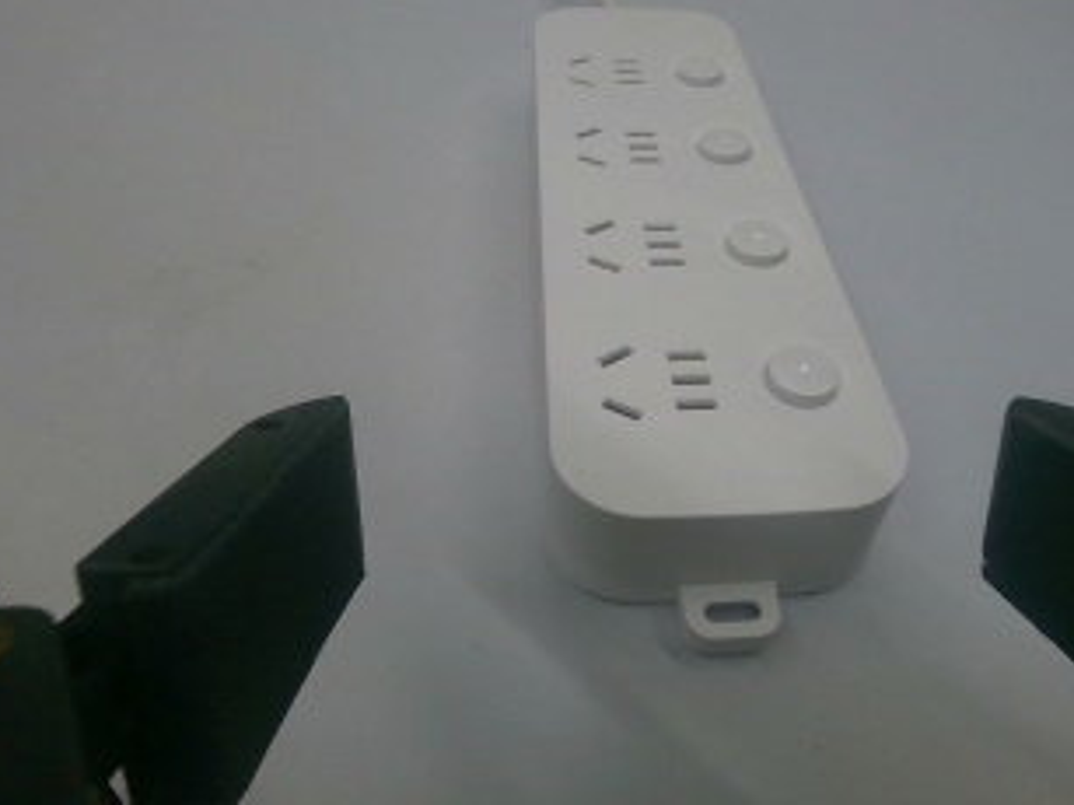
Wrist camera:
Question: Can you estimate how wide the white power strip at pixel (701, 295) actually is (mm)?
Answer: Approximately 66 millimeters.

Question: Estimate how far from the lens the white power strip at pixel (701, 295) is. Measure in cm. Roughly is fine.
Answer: Approximately 16 centimeters.

